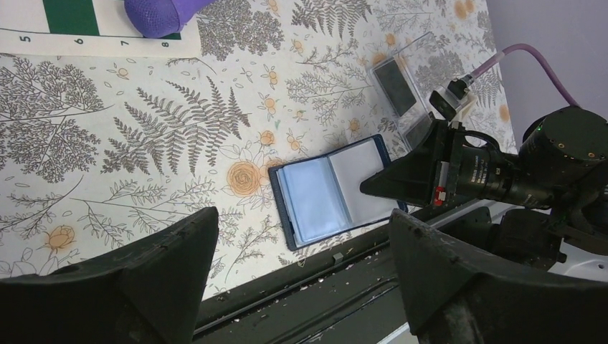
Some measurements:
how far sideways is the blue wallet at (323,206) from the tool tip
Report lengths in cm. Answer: Should be 2.5 cm to the right.
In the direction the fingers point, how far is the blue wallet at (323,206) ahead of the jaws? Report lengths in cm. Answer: About 13.8 cm.
